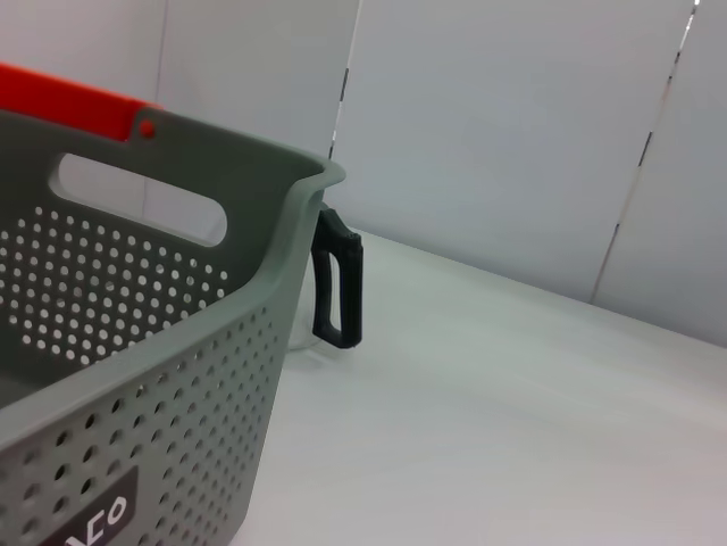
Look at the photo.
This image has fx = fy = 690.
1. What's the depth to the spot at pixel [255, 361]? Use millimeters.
Close to 288mm.
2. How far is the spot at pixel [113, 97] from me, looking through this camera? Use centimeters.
Roughly 36.9cm.
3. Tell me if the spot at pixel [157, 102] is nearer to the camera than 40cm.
No
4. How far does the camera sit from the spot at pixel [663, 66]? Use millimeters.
About 799mm.
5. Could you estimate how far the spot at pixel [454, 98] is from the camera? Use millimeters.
Approximately 881mm.
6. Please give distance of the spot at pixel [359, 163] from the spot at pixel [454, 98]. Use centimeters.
They're about 15.3cm apart.
